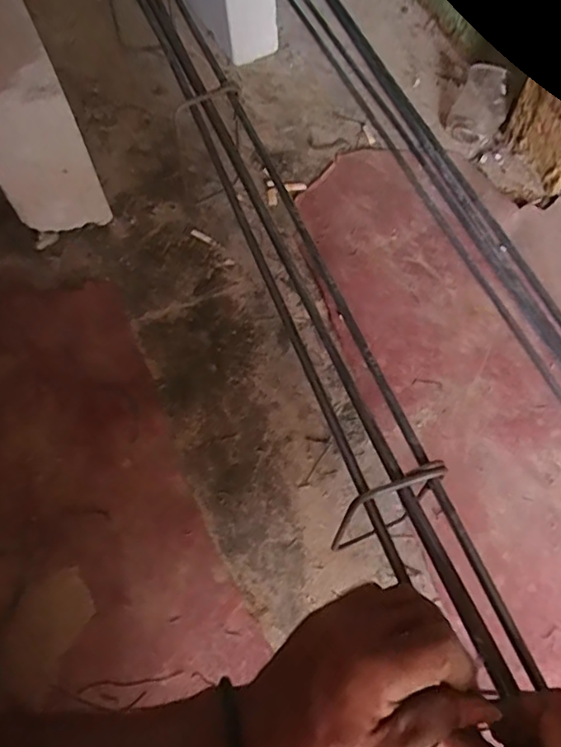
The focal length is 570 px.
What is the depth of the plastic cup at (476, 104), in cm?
77.3
